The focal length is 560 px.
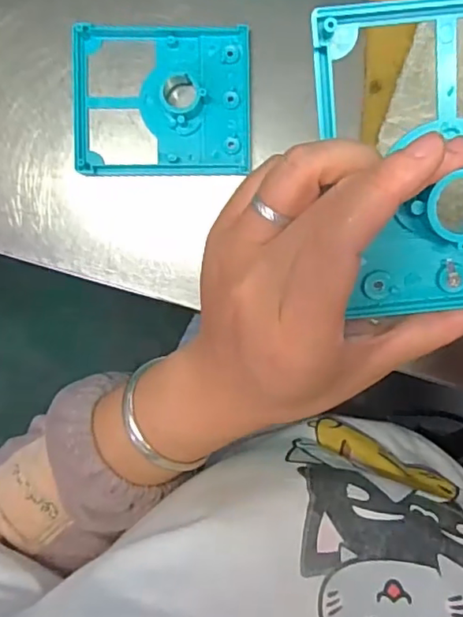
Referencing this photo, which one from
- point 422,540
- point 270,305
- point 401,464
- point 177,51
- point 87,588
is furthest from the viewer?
point 177,51

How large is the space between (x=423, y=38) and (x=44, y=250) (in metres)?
0.28

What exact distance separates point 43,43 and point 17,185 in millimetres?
94

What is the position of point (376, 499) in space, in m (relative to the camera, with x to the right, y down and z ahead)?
(0.066, 0.086, 0.250)

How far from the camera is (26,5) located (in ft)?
1.24

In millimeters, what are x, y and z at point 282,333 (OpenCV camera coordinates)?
(17, 8, 182)

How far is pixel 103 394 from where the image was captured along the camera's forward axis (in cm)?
30.0

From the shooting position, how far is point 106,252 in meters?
0.39

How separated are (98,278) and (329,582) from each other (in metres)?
0.24

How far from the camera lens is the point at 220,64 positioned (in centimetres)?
36.4

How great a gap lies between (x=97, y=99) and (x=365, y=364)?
27.0 cm

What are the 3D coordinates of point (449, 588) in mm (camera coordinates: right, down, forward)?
(91, 115, 226)

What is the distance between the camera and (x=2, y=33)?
379 mm

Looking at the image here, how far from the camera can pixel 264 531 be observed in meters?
0.23

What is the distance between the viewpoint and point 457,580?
22.9 centimetres

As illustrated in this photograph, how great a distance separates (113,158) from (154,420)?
0.643 feet

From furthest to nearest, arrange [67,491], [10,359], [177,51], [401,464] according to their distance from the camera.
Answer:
1. [10,359]
2. [177,51]
3. [401,464]
4. [67,491]

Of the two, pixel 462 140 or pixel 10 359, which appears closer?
pixel 462 140

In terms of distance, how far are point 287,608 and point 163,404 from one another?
0.10m

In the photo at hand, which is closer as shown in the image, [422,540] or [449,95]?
[449,95]

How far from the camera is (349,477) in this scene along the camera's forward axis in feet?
0.85

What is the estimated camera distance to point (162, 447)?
0.26 metres

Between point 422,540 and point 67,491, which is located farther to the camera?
point 67,491
